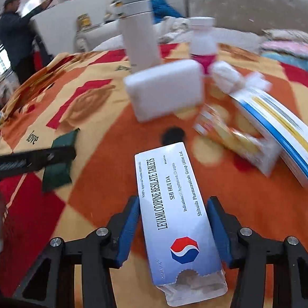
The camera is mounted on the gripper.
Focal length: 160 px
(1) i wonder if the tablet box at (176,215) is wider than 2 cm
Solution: yes
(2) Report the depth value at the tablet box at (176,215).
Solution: It's about 10.3 cm away.
